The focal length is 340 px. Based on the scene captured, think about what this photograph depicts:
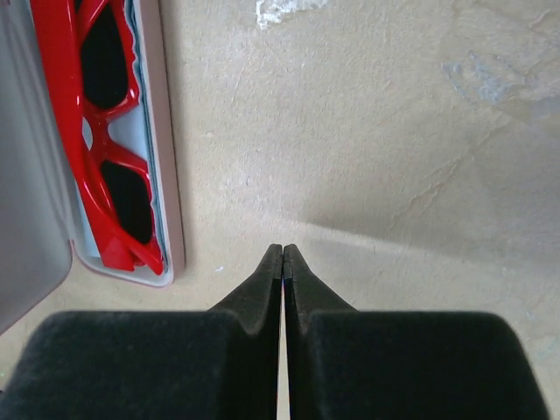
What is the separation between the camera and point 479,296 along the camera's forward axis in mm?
157

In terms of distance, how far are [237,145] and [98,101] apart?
0.07 meters

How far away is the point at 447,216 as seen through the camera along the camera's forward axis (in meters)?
0.15

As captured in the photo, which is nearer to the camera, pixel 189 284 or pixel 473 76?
pixel 473 76

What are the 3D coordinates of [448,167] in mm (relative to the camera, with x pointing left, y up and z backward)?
(-66, 19, -138)

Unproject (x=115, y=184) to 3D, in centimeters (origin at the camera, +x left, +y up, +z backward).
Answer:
(8.6, 1.5, -17.3)

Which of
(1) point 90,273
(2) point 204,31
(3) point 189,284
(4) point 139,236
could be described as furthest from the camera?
(1) point 90,273

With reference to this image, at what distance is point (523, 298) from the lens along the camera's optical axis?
152mm

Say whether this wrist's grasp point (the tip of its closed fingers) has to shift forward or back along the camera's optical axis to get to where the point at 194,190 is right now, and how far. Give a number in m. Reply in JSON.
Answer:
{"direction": "forward", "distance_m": 0.028}

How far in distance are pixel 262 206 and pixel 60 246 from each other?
0.12m

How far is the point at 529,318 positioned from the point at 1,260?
245 mm

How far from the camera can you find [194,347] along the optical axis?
32 millimetres

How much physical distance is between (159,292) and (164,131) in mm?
109

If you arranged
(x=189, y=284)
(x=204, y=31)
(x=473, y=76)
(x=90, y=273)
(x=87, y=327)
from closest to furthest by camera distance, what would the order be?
(x=87, y=327) → (x=473, y=76) → (x=204, y=31) → (x=189, y=284) → (x=90, y=273)

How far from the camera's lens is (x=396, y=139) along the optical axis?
0.456 feet

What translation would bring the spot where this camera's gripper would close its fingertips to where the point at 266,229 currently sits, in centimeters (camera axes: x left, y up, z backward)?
(0.9, 0.8, -2.5)

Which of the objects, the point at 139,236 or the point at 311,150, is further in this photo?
the point at 139,236

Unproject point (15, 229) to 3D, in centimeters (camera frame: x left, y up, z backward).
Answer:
(13.0, -0.7, -16.3)

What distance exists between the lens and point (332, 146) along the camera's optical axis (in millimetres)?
148

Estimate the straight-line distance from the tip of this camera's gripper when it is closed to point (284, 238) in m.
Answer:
0.03

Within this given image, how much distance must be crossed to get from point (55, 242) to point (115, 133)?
0.231ft

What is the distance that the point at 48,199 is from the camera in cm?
17.2

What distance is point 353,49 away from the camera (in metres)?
0.13

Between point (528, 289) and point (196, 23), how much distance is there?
0.18 m

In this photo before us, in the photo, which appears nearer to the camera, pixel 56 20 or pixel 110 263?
pixel 56 20

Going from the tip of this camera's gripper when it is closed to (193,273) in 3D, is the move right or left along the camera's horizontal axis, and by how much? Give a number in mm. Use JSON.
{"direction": "left", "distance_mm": 53}

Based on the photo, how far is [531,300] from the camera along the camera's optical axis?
15.1 centimetres
